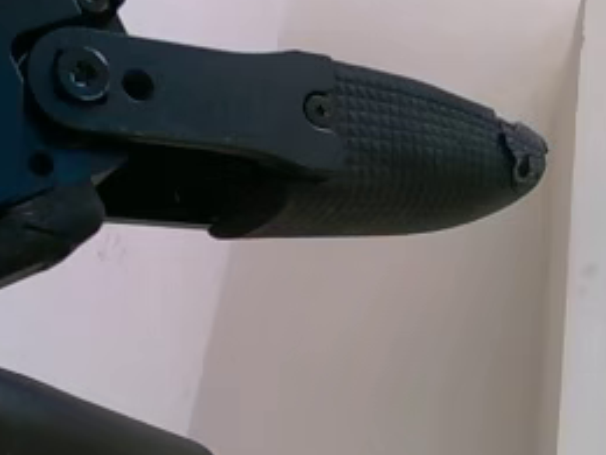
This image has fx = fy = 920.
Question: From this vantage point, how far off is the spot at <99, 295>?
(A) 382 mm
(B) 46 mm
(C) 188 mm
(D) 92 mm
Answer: A

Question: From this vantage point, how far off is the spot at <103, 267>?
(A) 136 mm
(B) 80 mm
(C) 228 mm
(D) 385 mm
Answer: D

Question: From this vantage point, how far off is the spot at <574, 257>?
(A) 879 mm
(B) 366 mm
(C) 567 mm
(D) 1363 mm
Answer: C

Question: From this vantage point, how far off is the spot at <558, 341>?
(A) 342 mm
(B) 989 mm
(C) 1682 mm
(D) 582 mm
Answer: D

